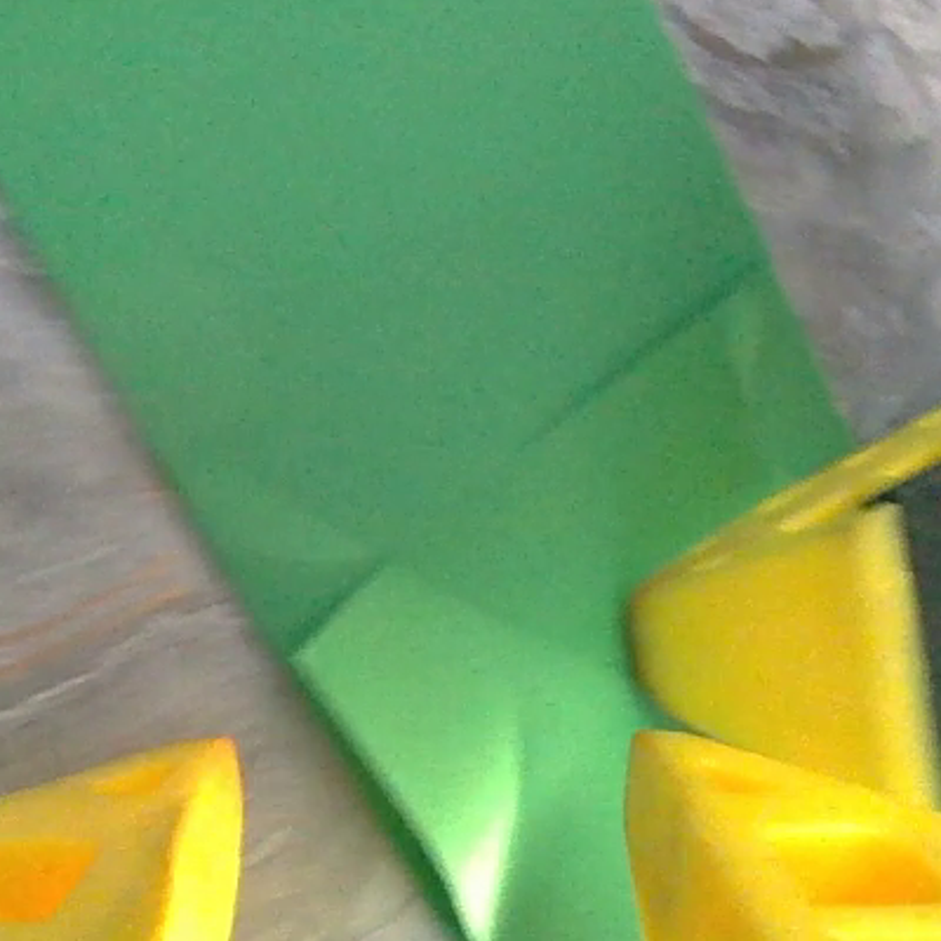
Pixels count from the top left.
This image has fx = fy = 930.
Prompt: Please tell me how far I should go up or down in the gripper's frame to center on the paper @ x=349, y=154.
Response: 5 centimetres up in the tool frame.

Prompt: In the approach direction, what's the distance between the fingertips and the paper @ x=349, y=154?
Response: Still 5 centimetres.

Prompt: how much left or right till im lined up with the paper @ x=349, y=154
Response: From here, 1 centimetre left.

